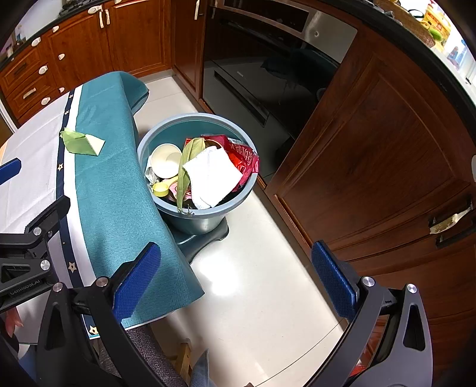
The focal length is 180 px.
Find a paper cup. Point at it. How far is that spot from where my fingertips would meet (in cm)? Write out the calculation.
Where the fingertips would meet: pixel (236, 242), depth ≈ 12.9 cm
Paper cup: pixel (165, 160), depth ≈ 36.5 cm
Ahead = object depth - fingertip depth = 36.5 - 12.9 = 23.6 cm
Right of the fingertips ≈ -14.9 cm
Down from the fingertips ≈ -10.3 cm
Total distance = √(ahead² + right² + down²) = √(23.6² + (-14.9)² + (-10.3)²) = 29.7 cm
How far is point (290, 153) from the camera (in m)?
0.496
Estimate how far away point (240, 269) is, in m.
0.659
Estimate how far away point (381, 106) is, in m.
0.218
